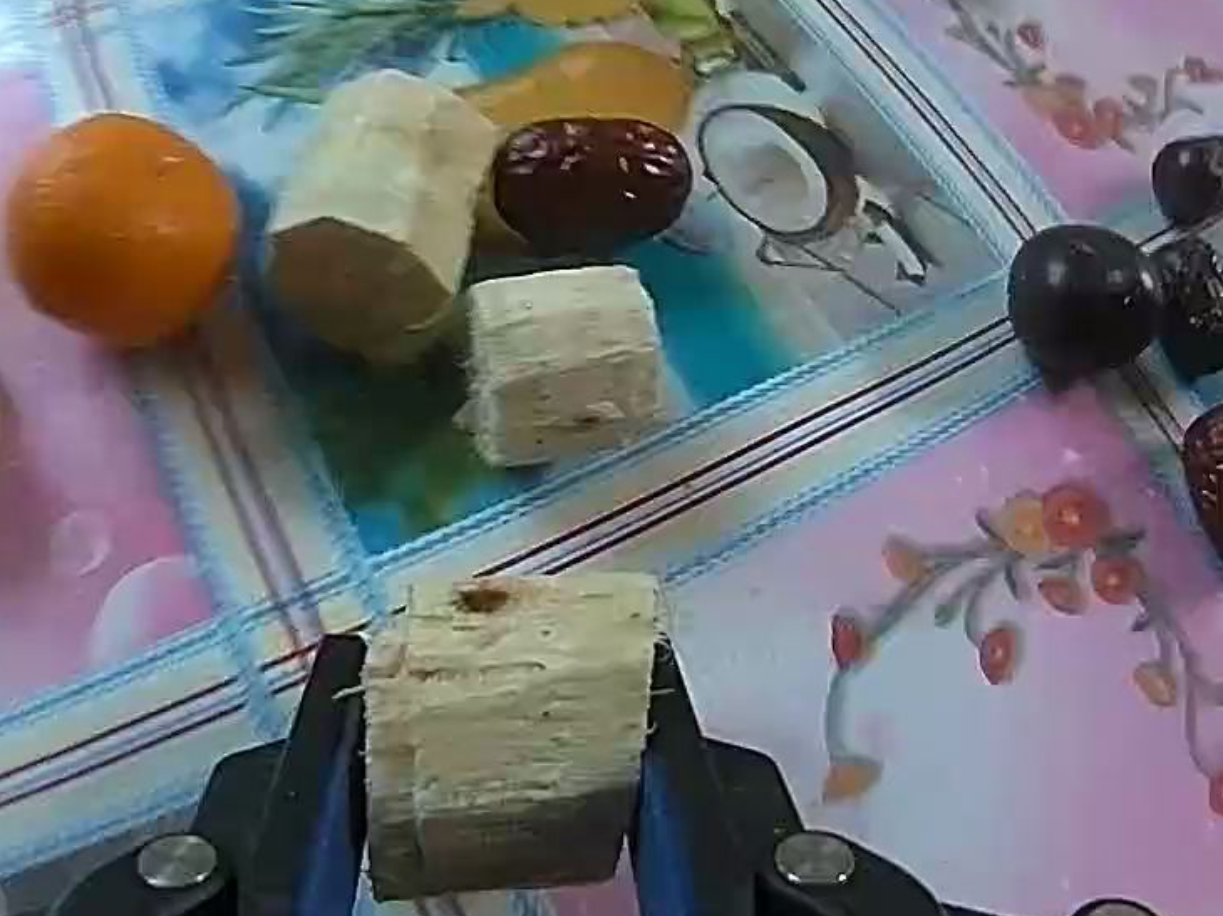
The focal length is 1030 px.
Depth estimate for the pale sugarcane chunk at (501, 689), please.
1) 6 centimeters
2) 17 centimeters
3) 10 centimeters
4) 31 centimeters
3) 10 centimeters
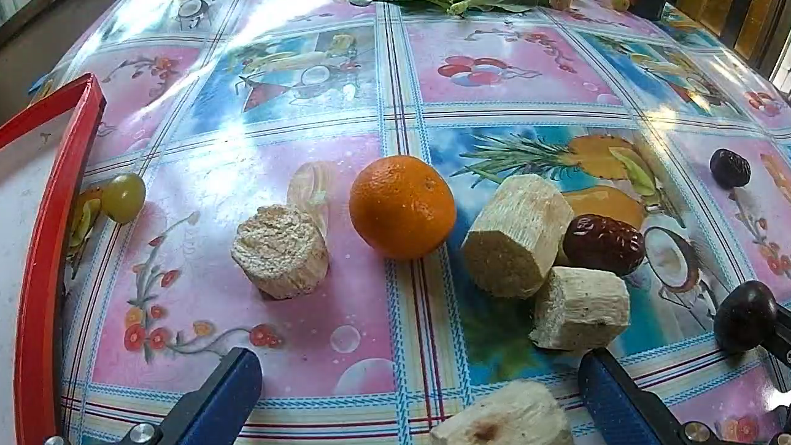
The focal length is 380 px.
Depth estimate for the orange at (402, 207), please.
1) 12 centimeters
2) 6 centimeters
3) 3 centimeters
1) 12 centimeters
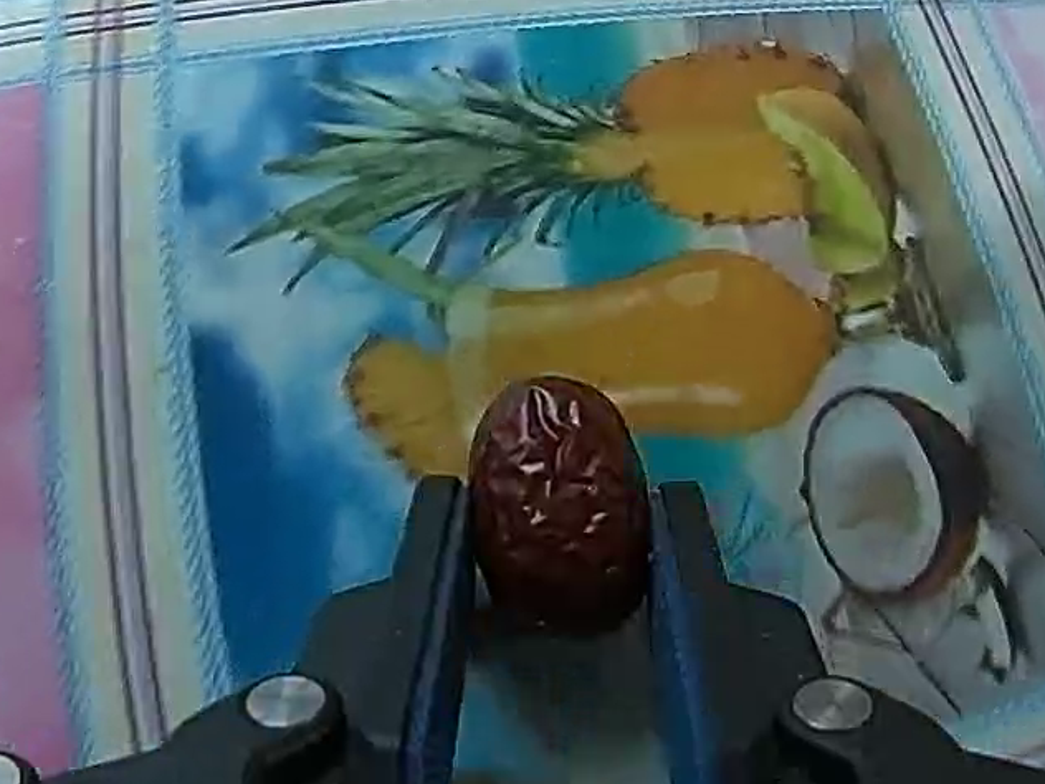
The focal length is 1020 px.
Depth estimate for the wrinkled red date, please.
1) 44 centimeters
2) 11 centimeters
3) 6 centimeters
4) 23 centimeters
2) 11 centimeters
